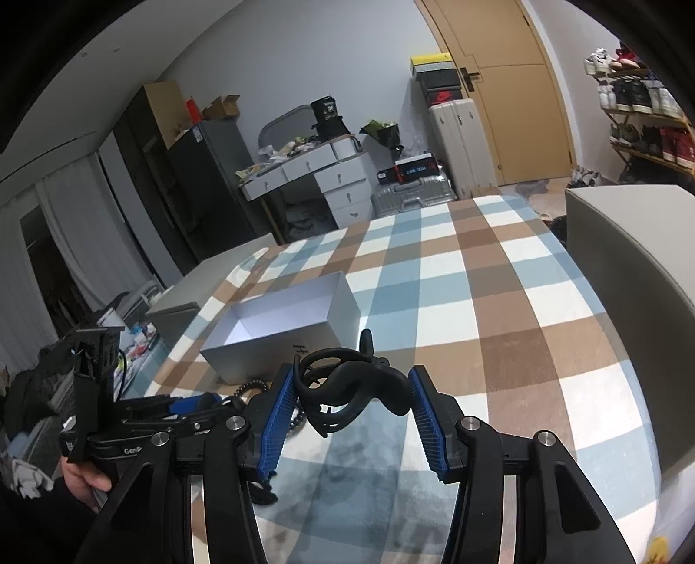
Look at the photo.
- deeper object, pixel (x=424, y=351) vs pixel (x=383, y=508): Pixel (x=424, y=351).
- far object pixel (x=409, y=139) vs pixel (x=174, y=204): Pixel (x=174, y=204).
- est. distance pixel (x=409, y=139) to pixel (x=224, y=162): 1.50 meters.
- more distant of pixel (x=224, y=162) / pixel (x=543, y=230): Pixel (x=224, y=162).
